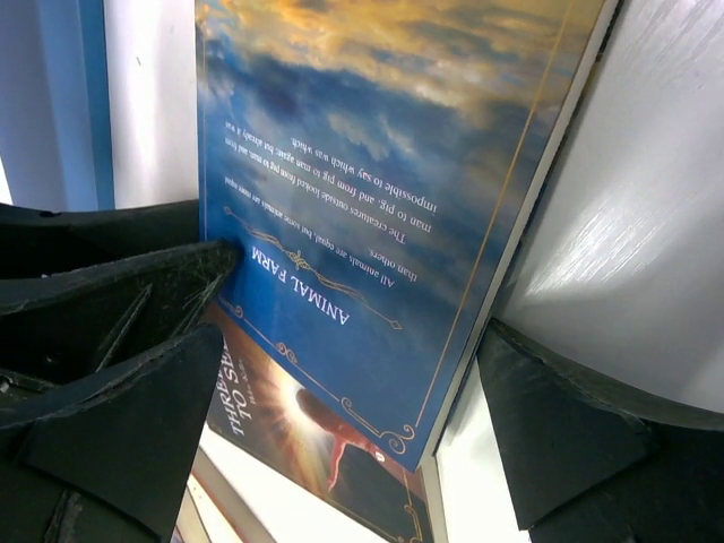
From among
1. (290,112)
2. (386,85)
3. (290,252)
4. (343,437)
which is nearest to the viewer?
(386,85)

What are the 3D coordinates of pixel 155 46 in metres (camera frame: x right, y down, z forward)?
(-0.102, -0.111, 0.216)

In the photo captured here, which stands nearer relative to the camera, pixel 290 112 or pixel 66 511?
pixel 66 511

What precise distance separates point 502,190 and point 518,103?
0.069ft

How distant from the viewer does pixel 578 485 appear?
0.269ft

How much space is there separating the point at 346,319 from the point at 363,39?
0.308 feet

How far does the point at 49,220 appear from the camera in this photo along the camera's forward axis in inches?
8.03

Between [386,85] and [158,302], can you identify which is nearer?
[386,85]

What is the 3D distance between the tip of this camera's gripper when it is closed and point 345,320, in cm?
2.0

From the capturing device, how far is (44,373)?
165 mm

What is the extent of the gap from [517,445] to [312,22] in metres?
0.134

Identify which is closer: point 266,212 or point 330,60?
point 330,60

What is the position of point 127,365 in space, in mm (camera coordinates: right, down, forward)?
(-55, 21, 103)

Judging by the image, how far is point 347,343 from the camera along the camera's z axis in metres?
0.172

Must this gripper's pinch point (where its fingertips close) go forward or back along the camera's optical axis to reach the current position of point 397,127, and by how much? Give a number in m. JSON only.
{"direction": "back", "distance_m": 0.023}

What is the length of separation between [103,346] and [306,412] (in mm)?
101

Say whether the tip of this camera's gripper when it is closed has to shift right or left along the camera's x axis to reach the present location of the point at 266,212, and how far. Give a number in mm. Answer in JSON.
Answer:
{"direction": "left", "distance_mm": 34}

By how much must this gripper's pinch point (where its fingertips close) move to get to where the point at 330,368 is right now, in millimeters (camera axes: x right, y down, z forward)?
(-9, 19, 36)

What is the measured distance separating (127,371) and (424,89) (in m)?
0.100

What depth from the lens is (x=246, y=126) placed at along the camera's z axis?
0.170 meters

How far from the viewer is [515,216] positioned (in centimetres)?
11.4

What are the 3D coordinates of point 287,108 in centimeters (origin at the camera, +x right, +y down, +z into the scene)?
(-2.6, -5.7, 15.2)

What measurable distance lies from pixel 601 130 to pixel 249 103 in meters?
0.119

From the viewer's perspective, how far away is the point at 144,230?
0.218 meters

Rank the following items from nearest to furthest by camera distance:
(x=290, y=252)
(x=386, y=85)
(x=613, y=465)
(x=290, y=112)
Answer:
(x=613, y=465), (x=386, y=85), (x=290, y=112), (x=290, y=252)

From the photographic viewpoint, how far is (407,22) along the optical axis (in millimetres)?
114

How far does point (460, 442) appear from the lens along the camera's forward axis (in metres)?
0.176
